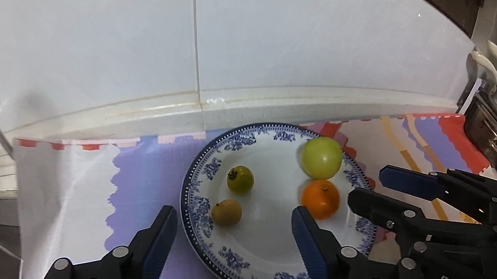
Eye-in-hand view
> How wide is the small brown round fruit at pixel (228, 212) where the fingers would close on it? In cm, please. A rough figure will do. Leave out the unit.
3
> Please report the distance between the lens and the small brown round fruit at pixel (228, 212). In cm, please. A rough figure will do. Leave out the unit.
20
